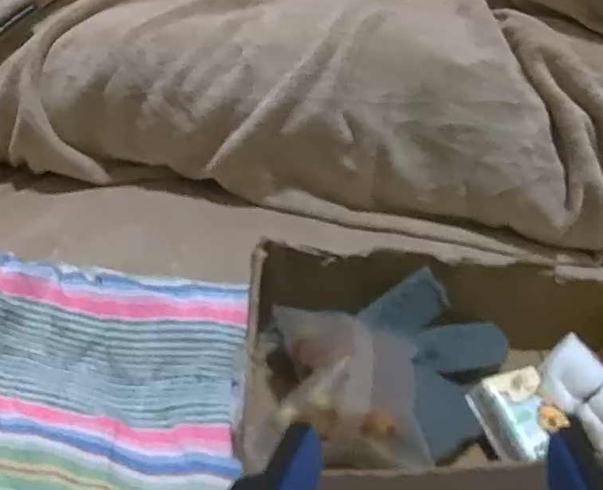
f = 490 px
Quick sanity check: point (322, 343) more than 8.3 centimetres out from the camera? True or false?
True

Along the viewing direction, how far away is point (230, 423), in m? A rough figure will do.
0.25 metres

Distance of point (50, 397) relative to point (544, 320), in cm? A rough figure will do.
32 centimetres

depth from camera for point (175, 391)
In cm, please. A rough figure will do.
27 centimetres

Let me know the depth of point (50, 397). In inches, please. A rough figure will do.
10 inches

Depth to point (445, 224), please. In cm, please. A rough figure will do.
46 centimetres

